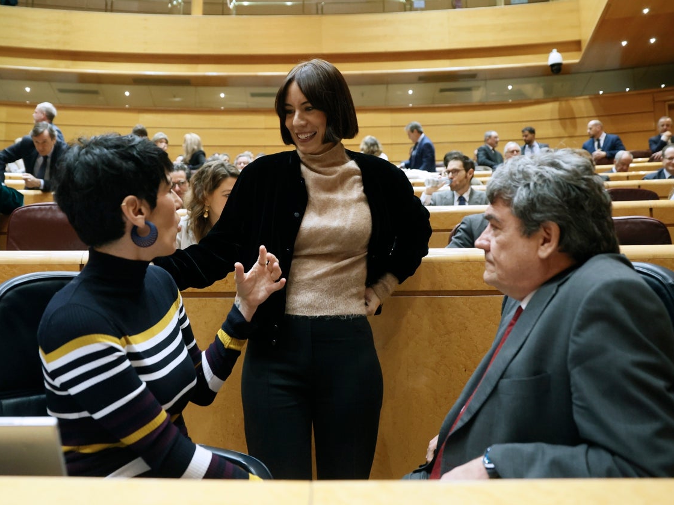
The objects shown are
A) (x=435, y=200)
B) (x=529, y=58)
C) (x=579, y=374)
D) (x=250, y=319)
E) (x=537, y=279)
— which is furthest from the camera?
(x=529, y=58)

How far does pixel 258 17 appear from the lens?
34.6 feet

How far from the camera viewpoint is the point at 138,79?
10.3m

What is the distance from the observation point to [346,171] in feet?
4.94

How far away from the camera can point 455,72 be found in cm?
1034

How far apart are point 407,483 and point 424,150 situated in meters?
7.00

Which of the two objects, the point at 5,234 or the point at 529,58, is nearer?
the point at 5,234

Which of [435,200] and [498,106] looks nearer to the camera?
[435,200]

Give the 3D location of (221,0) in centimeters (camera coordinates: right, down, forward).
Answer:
(-209, -456, 1074)

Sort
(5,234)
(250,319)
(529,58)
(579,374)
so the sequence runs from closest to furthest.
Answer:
1. (579,374)
2. (250,319)
3. (5,234)
4. (529,58)

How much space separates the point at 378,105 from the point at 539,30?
9.75 ft

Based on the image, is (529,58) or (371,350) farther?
(529,58)

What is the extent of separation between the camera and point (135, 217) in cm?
101

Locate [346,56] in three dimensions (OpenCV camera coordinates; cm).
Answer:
(17, -347, 1049)

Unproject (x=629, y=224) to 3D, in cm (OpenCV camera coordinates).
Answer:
(121, -12, 247)

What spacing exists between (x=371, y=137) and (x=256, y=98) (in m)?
5.05

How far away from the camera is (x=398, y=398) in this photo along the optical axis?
1754mm

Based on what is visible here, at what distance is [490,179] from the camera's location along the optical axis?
1.16 meters

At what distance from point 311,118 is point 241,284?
18.2 inches

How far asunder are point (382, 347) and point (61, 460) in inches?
47.3

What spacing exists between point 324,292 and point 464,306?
0.53 metres

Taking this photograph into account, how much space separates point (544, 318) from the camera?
98 centimetres

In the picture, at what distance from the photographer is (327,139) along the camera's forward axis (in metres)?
1.49
